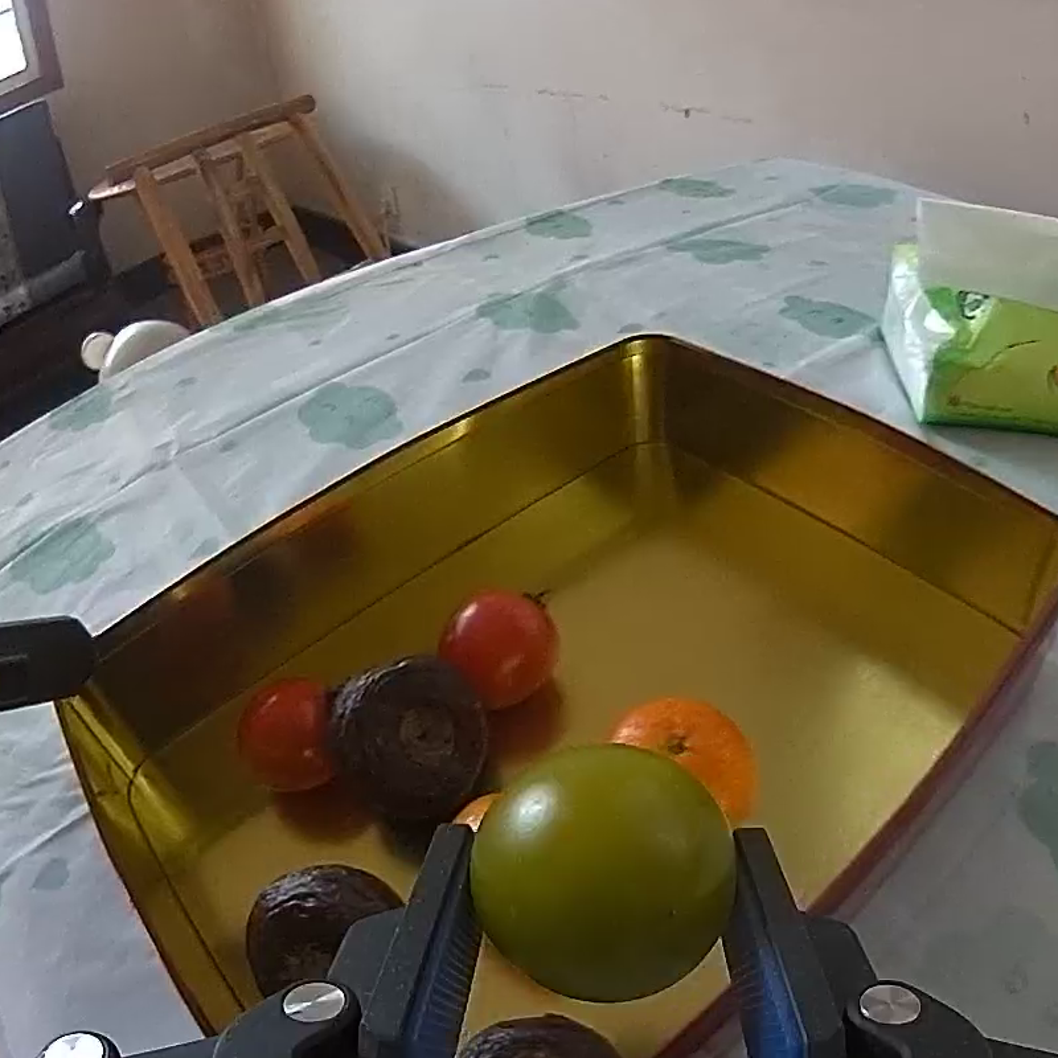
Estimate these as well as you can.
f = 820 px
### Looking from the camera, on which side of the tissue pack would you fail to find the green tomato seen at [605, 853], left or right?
Right.

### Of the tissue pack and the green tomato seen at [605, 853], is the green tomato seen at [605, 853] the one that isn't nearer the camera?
No.

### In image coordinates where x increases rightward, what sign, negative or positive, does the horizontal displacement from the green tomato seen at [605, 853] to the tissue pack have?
Positive.

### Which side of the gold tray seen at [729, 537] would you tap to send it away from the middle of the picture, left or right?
Left.

